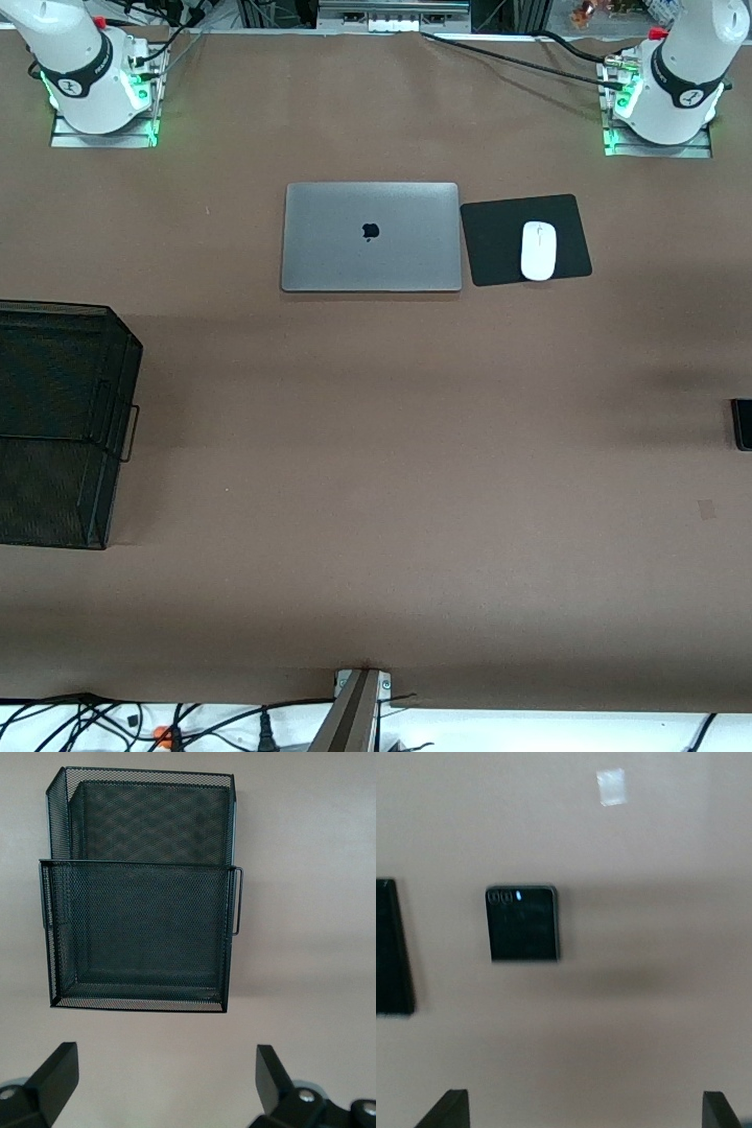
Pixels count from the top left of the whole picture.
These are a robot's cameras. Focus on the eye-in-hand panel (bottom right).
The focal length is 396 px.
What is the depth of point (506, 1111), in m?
0.502
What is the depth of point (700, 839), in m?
0.390
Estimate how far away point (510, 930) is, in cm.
41.9
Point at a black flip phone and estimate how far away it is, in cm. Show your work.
Position in the image: (523, 922)
Edge pixels: (521, 886), (523, 962)
Apparent size = √((523 - 521)² + (962 - 886)²) = 76 px
True size ≈ 8.3 cm
Distance from the camera = focal length × true size / apparent size = 396 × 8.3 / 76 = 43.2 cm
